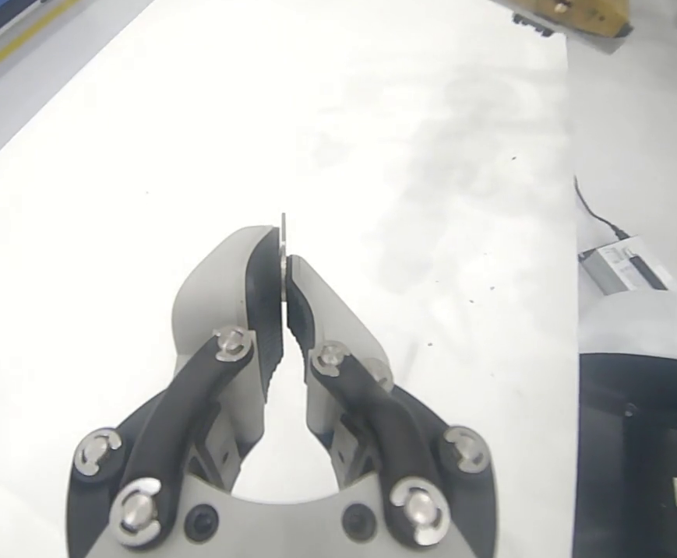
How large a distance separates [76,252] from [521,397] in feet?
1.207

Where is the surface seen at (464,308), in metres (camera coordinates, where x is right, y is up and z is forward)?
(0.094, -0.022, 0.292)

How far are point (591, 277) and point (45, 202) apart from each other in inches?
43.92

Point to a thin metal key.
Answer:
(283, 231)

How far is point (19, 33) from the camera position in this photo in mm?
1565

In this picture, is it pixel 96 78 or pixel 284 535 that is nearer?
pixel 284 535

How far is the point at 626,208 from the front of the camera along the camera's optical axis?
1.125 metres

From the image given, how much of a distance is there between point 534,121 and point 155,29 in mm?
502

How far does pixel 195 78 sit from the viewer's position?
42.0cm

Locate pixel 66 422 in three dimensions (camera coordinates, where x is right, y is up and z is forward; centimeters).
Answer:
(-18.6, -10.0, 23.5)

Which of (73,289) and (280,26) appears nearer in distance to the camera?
(73,289)

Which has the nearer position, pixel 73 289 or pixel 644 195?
pixel 73 289

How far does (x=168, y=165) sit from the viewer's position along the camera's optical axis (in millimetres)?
352

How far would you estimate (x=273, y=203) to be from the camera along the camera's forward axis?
1.095ft

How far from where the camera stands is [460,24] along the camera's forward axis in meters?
0.478

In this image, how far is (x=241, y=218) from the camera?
1.059 feet

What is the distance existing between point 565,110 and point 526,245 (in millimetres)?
189

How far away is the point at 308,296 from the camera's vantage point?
0.107m
